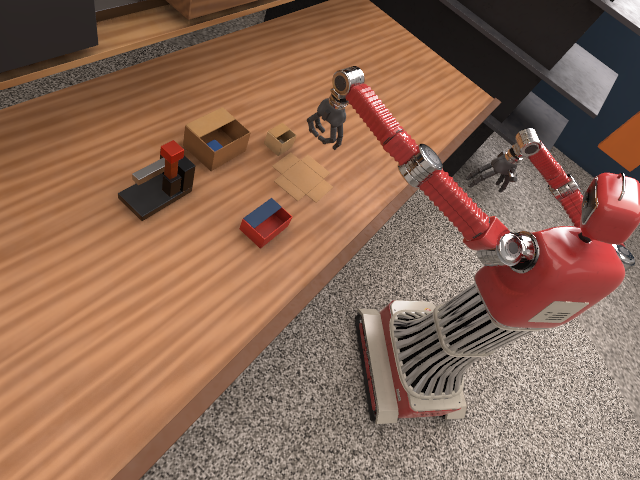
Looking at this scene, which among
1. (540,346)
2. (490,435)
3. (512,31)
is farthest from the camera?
(540,346)

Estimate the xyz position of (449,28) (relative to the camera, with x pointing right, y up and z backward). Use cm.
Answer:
(79.2, 129.3, -253.5)

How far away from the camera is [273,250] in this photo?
1249mm

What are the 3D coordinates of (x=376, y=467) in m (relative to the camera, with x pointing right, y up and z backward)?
(0.252, -1.014, -1.848)

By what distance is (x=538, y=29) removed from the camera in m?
2.268

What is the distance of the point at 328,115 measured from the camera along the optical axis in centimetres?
128.6

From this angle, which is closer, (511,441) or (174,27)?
(174,27)

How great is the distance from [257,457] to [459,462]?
98.3 cm

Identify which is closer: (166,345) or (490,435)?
(166,345)

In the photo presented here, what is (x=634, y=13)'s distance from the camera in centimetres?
205.9

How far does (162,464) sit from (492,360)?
1.780 m

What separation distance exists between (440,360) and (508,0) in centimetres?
197.3

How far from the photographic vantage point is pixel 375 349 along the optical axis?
2.007 metres

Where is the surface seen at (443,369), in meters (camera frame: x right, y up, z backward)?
(0.528, -0.554, -1.772)

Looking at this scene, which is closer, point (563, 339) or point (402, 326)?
point (402, 326)

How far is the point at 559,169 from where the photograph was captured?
1566mm

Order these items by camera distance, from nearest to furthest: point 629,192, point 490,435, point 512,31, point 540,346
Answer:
point 629,192 < point 490,435 < point 512,31 < point 540,346

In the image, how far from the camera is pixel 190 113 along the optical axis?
1426 mm

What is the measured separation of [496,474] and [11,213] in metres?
2.258

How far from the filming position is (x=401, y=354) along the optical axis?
6.154 feet

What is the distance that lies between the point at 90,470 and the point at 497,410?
201.9 centimetres

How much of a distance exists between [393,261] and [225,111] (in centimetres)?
148.3

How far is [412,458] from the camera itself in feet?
6.310
